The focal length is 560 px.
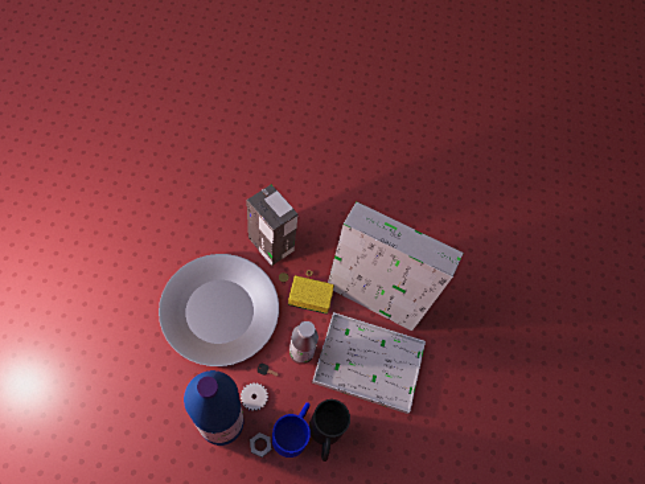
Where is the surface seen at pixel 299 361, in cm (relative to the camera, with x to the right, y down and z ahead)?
(-4.7, 24.4, 114.0)

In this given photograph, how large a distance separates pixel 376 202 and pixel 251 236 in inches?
12.36

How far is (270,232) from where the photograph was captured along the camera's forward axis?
3.688ft

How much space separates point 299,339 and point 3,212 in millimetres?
755

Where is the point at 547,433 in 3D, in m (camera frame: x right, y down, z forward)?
(0.451, 0.383, 1.142)

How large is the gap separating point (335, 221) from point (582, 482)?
2.399ft

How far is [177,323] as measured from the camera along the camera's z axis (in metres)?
1.160

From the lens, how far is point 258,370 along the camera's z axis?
3.733 feet

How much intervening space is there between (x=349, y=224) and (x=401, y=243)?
9.5 centimetres

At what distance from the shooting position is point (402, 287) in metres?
1.074

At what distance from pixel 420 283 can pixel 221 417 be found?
1.389 feet

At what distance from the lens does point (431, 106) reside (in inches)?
59.31

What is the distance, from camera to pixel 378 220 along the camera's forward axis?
0.997 metres

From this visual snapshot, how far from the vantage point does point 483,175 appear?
4.658ft

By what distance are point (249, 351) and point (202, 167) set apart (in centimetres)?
47.8

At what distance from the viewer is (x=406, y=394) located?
3.760 feet

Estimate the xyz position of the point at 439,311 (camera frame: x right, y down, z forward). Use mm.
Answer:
(255, 152, 1241)

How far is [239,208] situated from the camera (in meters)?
1.312
